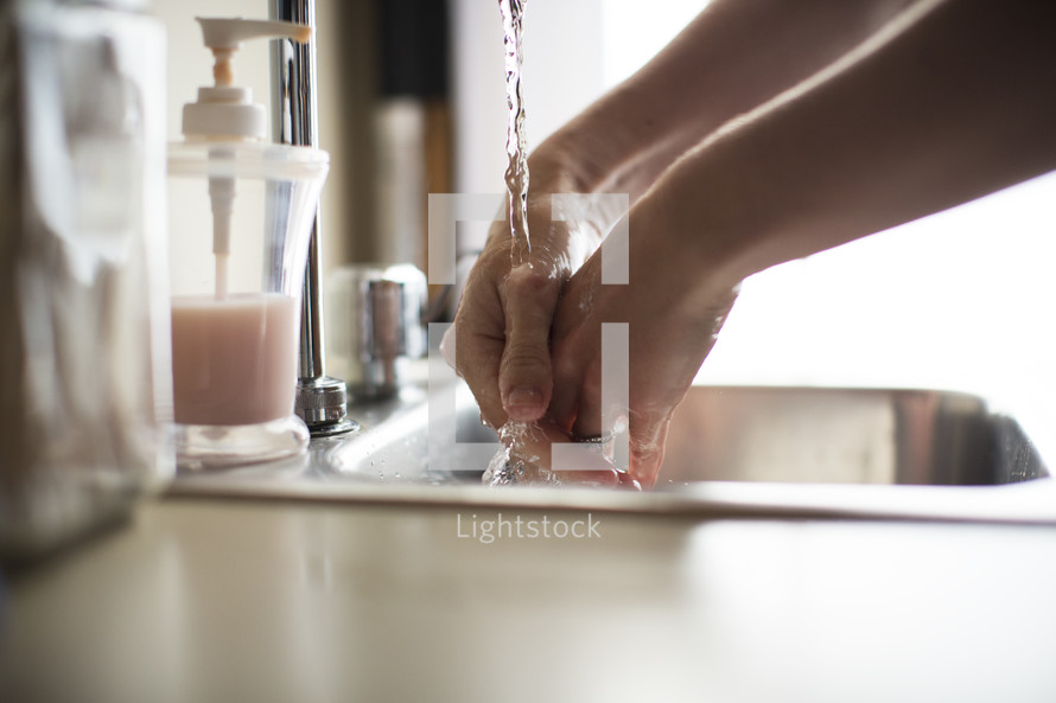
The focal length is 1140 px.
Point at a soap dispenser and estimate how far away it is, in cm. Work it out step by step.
Location: (236, 267)
Endpoints: (236, 462), (240, 21)
Size in the image = sqrt((240 - 236)^2 + (462 - 21)^2) = 441 px
Actual size: about 16.6 cm
Depth = focal length * actual size / size in the image = 1140 * 16.6 / 441 = 42.9 cm
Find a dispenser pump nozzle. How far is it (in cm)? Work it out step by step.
Location: (226, 96)
Endpoints: (210, 139), (255, 20)
Size in the image = sqrt((255 - 210)^2 + (139 - 20)^2) = 127 px
Actual size: about 4.7 cm
Depth = focal length * actual size / size in the image = 1140 * 4.7 / 127 = 42.2 cm
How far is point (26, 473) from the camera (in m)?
0.301
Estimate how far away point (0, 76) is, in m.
0.294
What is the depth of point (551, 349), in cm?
50.0
